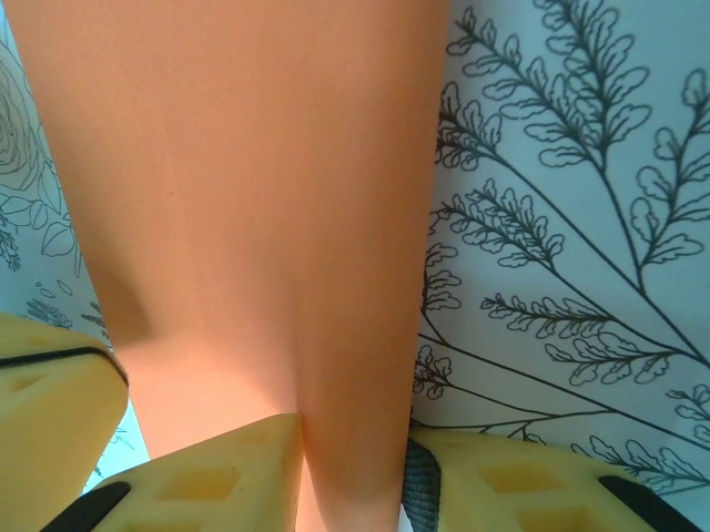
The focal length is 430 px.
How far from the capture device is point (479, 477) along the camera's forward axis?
0.06 meters

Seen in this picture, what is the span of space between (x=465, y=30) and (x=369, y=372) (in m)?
0.05

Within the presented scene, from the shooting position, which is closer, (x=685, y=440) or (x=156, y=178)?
(x=685, y=440)

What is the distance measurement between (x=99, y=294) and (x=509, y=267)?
101 mm

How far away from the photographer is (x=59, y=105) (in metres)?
0.09

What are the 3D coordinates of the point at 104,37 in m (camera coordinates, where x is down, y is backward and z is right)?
(-0.040, -0.075, -0.044)

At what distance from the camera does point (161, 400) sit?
12.0 cm

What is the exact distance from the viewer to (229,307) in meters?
0.09

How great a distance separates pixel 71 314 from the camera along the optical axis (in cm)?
12.2

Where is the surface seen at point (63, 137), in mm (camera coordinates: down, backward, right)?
(-27, -91, -62)

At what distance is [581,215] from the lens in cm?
5.7

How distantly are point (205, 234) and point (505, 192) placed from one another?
0.185 feet

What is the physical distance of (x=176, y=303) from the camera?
0.10m

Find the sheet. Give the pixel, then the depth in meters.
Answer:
(244, 223), 0.079 meters

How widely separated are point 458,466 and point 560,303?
0.03 metres

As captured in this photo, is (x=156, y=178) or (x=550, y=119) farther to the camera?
(x=156, y=178)

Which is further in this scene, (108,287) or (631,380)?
(108,287)

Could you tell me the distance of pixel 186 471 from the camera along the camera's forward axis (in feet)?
0.22
